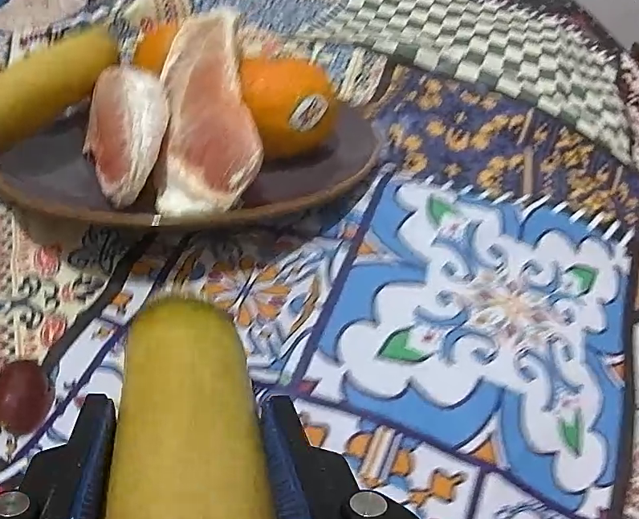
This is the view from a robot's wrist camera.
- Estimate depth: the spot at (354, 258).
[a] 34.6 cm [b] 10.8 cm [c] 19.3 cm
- [c]
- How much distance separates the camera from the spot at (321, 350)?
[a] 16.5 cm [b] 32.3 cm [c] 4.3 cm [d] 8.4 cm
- [a]
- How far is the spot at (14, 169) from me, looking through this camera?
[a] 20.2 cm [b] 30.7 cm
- [a]
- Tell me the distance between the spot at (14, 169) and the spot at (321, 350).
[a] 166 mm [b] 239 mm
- [a]
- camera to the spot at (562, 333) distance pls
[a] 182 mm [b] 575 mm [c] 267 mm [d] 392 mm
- [a]
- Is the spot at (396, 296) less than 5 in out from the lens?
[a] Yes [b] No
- [b]
